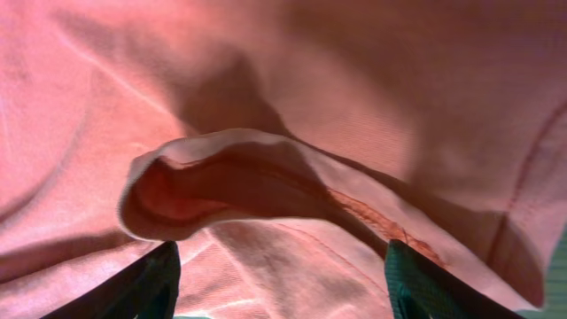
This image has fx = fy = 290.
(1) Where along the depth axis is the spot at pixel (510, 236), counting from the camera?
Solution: Around 0.108 metres.
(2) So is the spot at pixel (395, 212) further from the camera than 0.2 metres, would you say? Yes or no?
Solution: No.
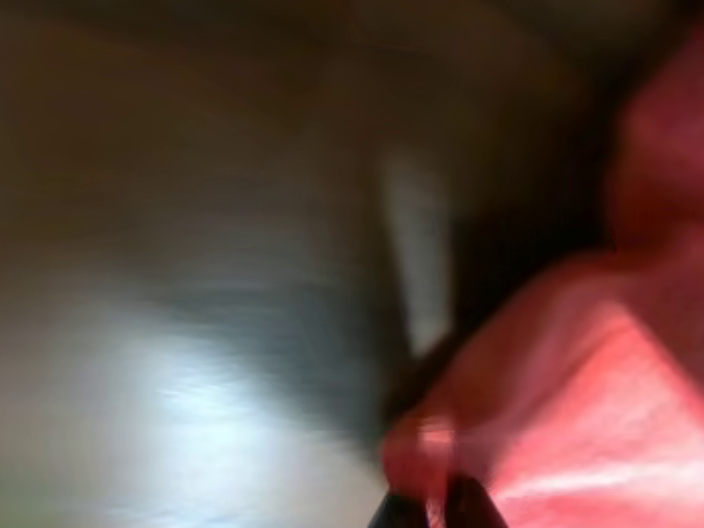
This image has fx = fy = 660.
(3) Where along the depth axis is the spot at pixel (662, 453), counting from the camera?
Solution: Around 0.089 metres.
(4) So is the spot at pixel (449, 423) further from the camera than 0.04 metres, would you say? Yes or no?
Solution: Yes.
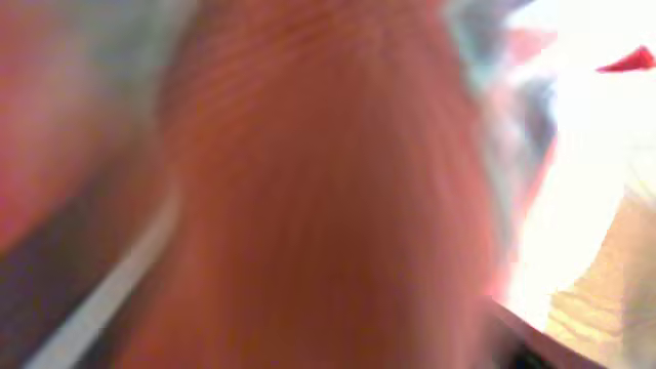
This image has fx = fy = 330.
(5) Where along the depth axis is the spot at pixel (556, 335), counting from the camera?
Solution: Around 0.425 metres.
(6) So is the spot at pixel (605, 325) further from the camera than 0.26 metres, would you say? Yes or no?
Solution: Yes.
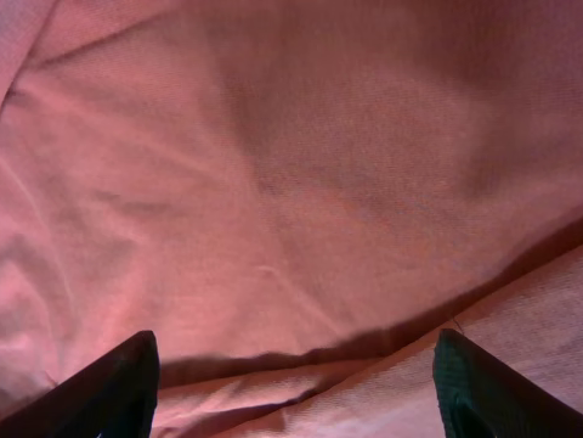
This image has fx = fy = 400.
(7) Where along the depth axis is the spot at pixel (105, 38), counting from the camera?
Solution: Around 0.135 metres.
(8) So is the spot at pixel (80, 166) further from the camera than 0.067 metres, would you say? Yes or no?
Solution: Yes.
